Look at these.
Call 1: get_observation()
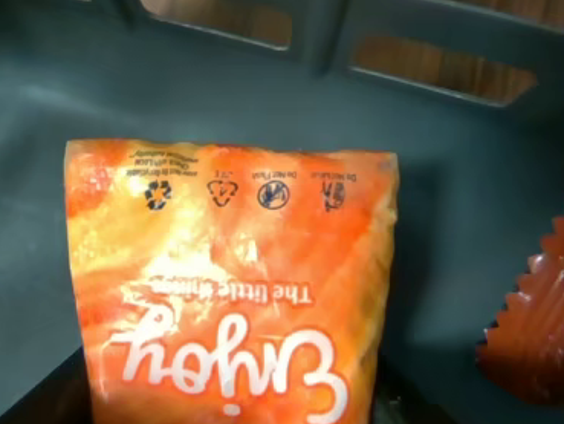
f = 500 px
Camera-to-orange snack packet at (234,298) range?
6.8 centimetres
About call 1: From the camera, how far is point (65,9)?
9.4 centimetres
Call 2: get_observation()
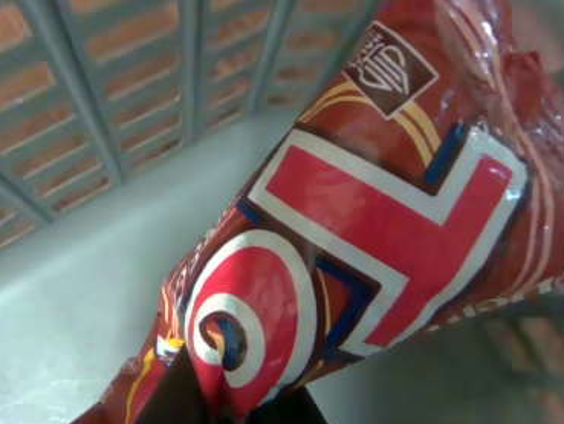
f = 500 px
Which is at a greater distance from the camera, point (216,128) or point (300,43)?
point (216,128)
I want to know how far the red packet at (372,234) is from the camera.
8.1 centimetres
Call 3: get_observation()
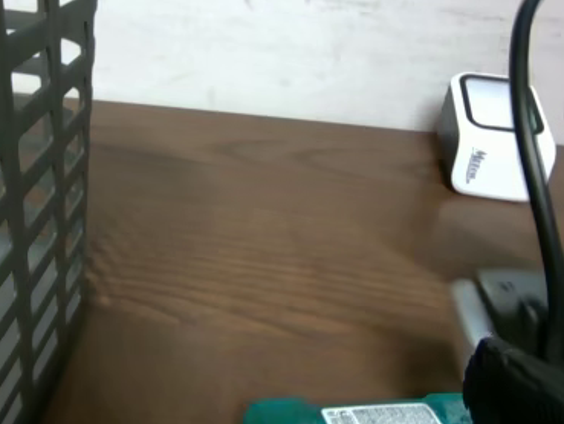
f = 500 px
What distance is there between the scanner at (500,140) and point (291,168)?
19.1 centimetres
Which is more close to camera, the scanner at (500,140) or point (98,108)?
the scanner at (500,140)
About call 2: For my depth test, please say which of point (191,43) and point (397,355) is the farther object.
point (397,355)
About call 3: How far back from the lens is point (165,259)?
36.1 centimetres
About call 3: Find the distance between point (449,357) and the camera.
33.1 centimetres
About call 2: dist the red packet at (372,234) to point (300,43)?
12.5 centimetres
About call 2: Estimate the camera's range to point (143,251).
21.9 centimetres
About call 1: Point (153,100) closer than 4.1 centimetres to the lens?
no
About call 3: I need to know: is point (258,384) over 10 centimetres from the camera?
yes
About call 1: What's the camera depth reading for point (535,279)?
9.3 centimetres
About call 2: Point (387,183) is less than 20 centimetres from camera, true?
yes
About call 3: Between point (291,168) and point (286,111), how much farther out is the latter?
9.3 centimetres
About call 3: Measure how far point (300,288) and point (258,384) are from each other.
8.8 centimetres
